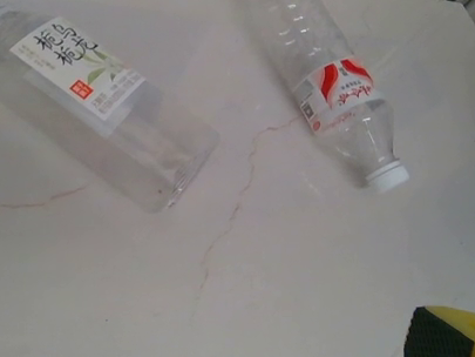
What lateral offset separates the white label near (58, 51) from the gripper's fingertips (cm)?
left 8.0 cm
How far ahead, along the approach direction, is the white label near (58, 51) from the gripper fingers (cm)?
24.6 cm
